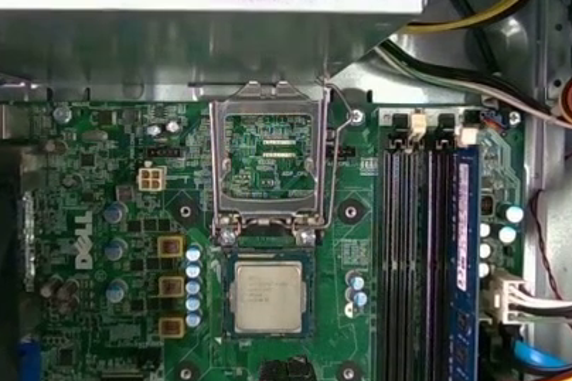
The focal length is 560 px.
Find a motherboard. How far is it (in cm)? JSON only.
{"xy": [208, 241], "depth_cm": 25.9}
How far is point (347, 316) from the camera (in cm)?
26.1
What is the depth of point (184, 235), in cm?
25.4
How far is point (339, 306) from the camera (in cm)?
26.1
